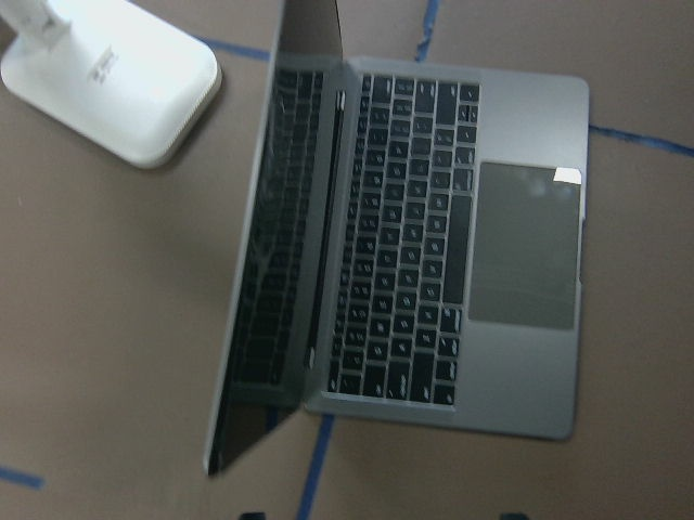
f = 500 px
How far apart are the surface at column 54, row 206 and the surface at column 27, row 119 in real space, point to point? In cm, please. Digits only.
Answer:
7.4
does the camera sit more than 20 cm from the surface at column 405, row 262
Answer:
yes
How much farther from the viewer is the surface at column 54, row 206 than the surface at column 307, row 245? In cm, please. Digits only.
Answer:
5.5
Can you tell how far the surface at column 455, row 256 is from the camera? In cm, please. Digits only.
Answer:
40.5
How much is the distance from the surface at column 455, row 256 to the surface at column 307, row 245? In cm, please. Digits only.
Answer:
12.8
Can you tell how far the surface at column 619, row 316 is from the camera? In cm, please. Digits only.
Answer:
41.2
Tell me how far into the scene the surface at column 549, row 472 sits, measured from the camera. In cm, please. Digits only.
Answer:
41.1
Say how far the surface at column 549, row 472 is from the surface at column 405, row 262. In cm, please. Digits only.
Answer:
20.9
